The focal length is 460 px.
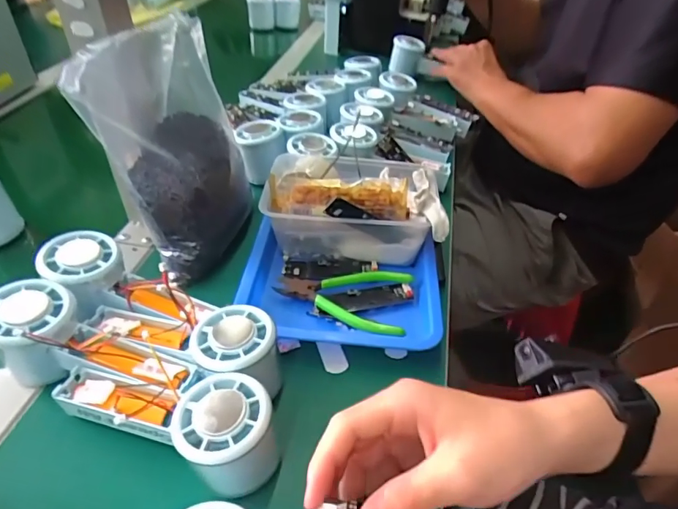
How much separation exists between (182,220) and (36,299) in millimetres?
122

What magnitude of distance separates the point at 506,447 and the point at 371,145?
1.267 feet

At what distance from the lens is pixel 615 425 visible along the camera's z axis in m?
0.261

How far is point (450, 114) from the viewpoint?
26.17 inches

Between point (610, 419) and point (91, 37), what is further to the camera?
point (91, 37)

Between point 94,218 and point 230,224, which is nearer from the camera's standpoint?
point 230,224

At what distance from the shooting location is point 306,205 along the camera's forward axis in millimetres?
425

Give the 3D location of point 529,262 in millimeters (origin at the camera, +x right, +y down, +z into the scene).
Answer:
(305, 12, 722)

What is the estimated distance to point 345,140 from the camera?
54.1cm

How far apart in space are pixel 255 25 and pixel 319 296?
2.871ft

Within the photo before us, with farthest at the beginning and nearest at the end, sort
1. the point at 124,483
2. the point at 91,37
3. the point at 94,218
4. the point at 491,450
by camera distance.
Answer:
1. the point at 94,218
2. the point at 91,37
3. the point at 124,483
4. the point at 491,450

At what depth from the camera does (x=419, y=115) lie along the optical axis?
2.150 ft

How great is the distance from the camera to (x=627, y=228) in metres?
0.735

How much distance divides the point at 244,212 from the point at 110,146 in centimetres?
14.2

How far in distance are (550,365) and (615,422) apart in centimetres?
5.2

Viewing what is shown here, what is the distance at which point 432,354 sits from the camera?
1.229ft

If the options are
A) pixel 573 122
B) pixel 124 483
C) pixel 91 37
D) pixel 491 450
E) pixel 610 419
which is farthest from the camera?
pixel 573 122

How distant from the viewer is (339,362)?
37.4cm

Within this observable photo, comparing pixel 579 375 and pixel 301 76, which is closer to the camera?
pixel 579 375

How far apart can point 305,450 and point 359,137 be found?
360mm

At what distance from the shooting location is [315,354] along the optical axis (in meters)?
0.379

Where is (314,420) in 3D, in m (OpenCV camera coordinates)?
(-0.018, 0.123, 0.339)

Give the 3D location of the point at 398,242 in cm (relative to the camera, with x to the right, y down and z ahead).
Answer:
(5.7, -1.2, 43.8)
